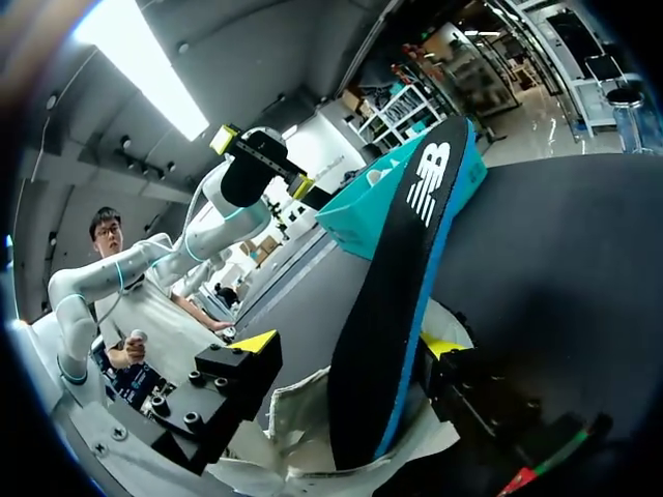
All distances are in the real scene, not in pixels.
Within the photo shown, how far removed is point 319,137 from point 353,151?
2.778 feet

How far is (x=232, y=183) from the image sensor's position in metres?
0.270

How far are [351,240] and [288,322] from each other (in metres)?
0.281

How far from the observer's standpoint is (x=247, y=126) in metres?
3.926

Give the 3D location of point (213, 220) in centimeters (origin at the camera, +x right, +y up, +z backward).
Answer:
(-32.4, 8.4, -45.1)

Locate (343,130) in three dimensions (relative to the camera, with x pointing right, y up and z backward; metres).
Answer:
(-0.104, 2.839, -4.418)

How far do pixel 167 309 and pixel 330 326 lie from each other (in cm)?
85.2

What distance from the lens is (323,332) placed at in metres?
0.381

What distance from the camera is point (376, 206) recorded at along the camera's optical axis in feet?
1.007

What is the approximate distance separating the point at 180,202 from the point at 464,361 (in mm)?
5055

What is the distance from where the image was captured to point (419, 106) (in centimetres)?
256.7

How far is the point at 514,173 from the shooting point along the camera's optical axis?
0.301 m

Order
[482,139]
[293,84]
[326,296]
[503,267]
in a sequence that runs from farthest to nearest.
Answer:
[293,84], [482,139], [326,296], [503,267]

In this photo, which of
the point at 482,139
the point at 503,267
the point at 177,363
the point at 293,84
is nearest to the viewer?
the point at 503,267

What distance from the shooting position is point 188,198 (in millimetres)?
3653

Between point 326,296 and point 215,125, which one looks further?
point 215,125

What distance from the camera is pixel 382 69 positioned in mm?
2303

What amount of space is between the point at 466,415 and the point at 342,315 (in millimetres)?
342

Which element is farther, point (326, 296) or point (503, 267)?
point (326, 296)

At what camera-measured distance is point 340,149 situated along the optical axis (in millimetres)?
4472

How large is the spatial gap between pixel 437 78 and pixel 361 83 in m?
1.250

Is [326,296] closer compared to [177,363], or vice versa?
[326,296]

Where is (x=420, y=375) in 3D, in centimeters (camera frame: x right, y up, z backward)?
(3.8, -6.4, -9.9)
